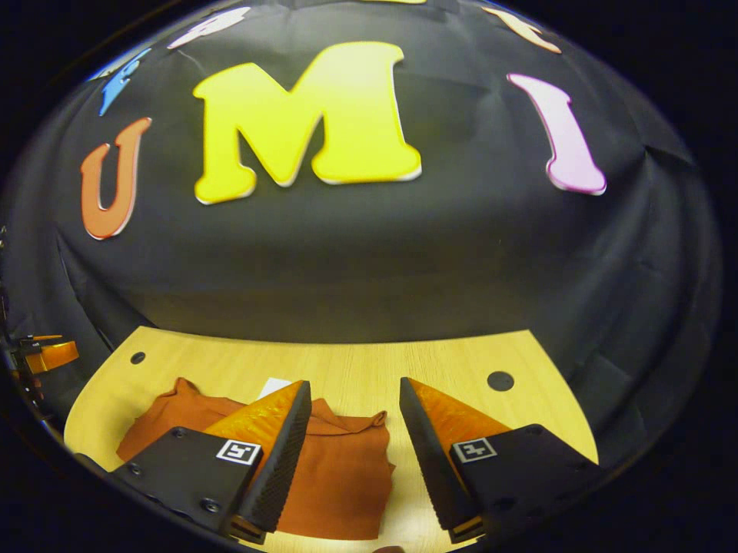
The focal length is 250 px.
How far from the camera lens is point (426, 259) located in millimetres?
384

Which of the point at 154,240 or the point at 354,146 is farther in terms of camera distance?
the point at 154,240

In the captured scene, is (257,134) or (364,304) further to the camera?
(364,304)

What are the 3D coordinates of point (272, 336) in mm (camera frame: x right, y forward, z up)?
(-208, 493, -146)

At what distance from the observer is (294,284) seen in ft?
1.365

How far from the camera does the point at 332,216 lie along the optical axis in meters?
0.352

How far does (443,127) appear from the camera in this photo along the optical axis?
0.898ft

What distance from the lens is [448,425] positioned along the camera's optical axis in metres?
0.085

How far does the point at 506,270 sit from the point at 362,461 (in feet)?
1.346

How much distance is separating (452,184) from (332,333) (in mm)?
379

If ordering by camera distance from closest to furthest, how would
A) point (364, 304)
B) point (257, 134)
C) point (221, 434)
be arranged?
point (221, 434) → point (257, 134) → point (364, 304)

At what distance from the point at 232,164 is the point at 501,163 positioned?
40.7 centimetres

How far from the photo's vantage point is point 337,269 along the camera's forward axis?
1.307 feet

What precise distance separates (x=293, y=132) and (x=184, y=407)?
0.559 m

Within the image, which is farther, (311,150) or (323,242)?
(323,242)

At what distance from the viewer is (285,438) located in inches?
2.92

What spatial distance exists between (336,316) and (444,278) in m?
0.213

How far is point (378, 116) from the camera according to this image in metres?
0.275

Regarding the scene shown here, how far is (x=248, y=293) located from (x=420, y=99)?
470mm

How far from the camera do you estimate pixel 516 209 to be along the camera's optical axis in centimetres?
32.4

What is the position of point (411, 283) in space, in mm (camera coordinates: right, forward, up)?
(71, 409, -14)

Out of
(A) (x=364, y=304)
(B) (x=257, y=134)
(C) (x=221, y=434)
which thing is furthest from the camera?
(A) (x=364, y=304)

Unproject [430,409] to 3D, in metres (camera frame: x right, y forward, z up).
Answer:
(0.031, 0.100, -0.072)
